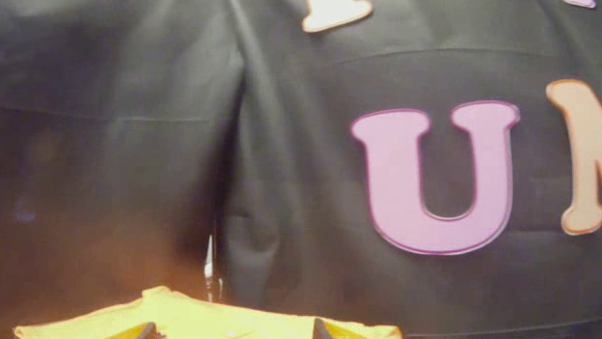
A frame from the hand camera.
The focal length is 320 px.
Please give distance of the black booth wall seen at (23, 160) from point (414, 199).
roughly 64.3cm
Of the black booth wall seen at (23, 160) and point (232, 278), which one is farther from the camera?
point (232, 278)
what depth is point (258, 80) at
roughly 69.4cm
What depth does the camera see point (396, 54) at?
roughly 58.6cm
